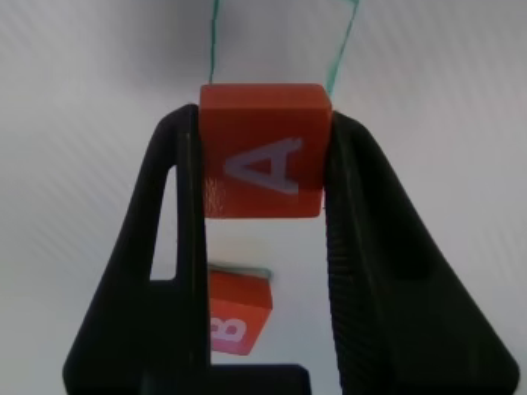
Tell me how wide the block at 264,121 is. Use cm. Leave out the unit.
2.7
